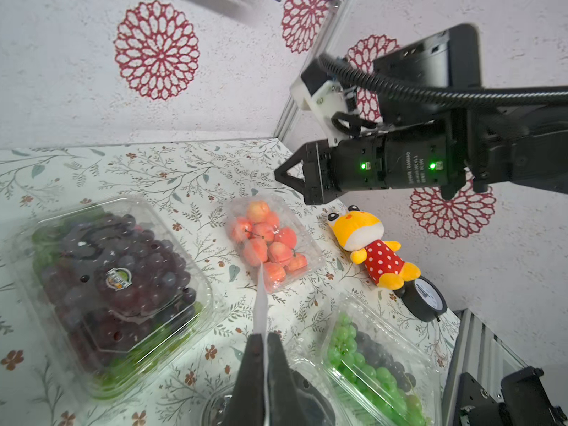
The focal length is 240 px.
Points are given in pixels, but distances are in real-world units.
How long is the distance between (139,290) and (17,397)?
0.435 ft

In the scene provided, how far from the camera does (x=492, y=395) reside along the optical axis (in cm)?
46.6

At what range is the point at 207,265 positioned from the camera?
0.381 m

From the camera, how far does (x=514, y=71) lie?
1.612 feet

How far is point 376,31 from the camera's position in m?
0.630

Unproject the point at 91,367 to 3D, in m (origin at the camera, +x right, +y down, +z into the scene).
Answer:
(-0.168, 0.127, 0.199)

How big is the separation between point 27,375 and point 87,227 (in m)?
0.140

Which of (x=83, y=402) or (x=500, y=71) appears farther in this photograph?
(x=500, y=71)

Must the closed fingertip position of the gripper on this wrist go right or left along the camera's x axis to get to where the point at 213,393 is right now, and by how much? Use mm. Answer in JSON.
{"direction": "left", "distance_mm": 76}

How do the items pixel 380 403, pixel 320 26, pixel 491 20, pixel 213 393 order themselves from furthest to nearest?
pixel 320 26
pixel 491 20
pixel 380 403
pixel 213 393

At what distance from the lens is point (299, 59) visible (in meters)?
0.715

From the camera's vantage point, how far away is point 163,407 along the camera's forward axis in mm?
247

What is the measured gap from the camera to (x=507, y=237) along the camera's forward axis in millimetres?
554

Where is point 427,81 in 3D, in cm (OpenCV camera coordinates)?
(10.9, -9.4, 18.9)

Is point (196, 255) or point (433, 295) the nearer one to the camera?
point (196, 255)

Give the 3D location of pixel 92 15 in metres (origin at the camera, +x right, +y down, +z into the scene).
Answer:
(-0.296, -0.287, 0.346)

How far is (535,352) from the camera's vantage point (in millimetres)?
574

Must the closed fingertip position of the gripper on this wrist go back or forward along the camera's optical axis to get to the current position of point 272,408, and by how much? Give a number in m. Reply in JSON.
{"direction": "back", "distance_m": 0.039}

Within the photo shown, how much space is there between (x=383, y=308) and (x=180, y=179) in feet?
1.583

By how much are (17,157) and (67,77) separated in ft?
0.482

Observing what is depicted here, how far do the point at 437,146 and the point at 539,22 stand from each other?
1.611ft

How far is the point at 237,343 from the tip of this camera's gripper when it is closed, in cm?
26.2

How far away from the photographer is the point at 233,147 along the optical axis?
2.168 feet

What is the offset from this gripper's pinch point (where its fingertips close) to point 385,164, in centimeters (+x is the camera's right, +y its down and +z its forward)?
(10.4, -9.4, 14.4)

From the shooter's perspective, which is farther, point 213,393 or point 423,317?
point 423,317

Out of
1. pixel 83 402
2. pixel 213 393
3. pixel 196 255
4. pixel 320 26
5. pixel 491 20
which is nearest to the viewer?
pixel 83 402

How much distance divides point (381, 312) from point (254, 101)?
60.8 cm
